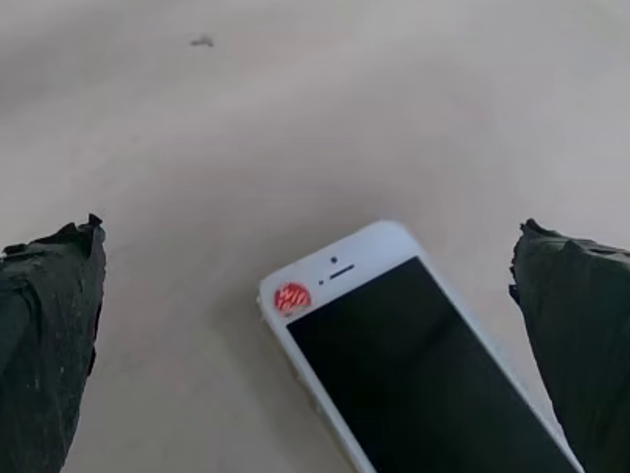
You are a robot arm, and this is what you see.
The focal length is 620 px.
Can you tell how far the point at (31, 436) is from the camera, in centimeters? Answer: Depth: 6.8cm.
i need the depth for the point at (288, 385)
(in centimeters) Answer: About 17.9cm from the camera.
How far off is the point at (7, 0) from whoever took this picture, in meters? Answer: I'd estimate 0.223m.
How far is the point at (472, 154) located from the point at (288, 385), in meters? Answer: It's about 0.109m.
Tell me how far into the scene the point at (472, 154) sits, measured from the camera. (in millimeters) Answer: The depth is 229mm.
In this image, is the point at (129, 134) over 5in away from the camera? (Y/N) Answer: Y
